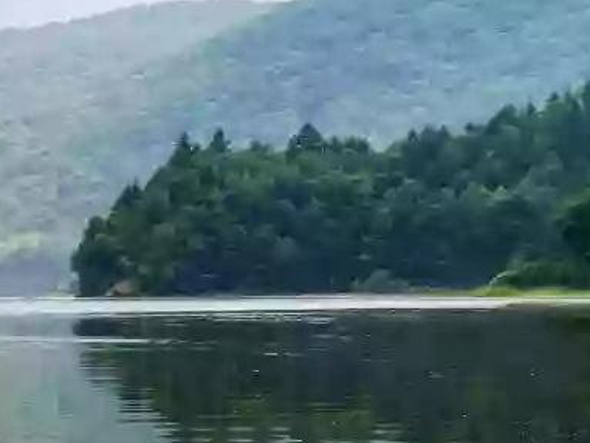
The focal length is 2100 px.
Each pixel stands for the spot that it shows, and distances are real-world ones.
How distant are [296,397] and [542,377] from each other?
24.2 ft

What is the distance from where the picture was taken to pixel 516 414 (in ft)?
109

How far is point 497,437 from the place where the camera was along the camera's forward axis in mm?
29242

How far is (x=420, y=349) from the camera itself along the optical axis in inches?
2302

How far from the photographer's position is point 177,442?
29.3 meters

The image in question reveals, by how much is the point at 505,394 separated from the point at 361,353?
17368mm

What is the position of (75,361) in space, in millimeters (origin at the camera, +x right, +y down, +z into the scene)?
(-5699, 3631, 54200)

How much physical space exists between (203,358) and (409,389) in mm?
15427

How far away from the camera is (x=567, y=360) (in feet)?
165

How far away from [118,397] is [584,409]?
9409mm

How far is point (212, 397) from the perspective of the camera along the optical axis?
38.6 metres

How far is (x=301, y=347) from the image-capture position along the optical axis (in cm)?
5992

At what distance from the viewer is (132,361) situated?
53895 millimetres

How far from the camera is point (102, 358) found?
55953mm

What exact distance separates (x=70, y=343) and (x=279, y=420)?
121ft

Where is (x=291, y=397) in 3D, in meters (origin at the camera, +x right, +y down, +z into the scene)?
(-0.06, 3.19, 38.01)

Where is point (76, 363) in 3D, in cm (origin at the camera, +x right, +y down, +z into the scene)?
(-556, 361, 5329)
